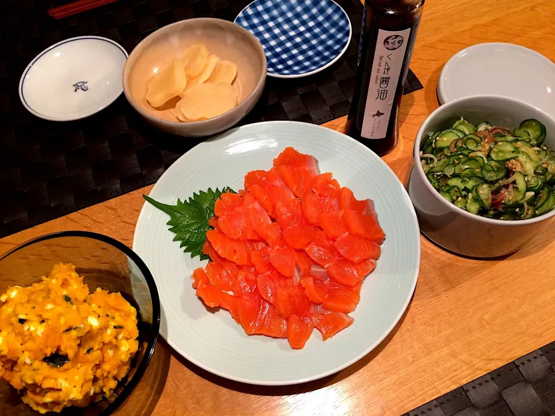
Q: Width of the white ceramic bowl at (174, 48) greater than 30 centimeters? Return a boolean.
A: false
Q: How much does the empty white bowl at (73, 78) measure along its longest side, in cm?
A: 11.5
Q: I'd like to know the width of the white round plate at (221, 327). In cm, please.
A: 20.6
Q: I want to know how far the white round plate at (221, 327) is from the camera. In cm, please.
A: 45.0
Q: What would you say the width of the green vegetable at (191, 218) is, in cm?
A: 6.0
